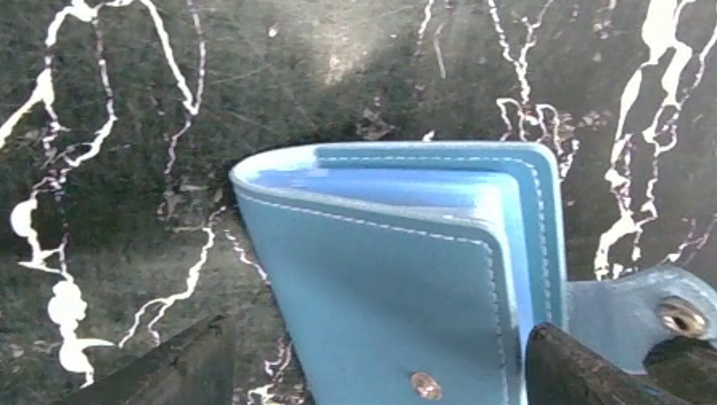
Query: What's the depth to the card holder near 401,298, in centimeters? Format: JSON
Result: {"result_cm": 15.8}
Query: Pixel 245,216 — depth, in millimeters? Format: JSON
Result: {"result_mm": 179}
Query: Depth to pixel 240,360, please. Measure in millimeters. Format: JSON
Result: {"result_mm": 204}
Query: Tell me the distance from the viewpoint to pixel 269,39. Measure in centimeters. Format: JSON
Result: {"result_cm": 16.8}
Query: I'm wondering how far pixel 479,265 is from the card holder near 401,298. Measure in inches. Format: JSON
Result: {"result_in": 1.0}
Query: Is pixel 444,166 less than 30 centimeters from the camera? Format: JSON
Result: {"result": true}
